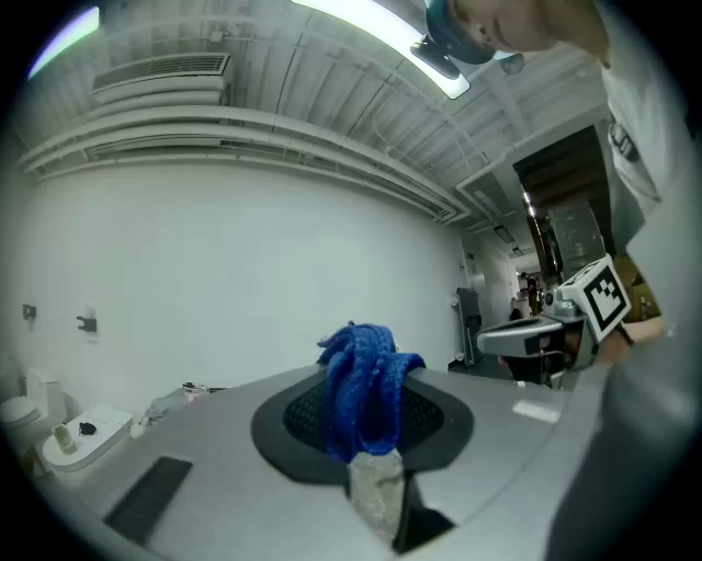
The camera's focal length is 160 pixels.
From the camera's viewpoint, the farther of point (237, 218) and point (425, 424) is point (237, 218).
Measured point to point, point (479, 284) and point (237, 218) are 3924 mm apart.
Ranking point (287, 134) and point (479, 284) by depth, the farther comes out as point (479, 284).
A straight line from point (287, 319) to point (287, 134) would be 1624 mm long.
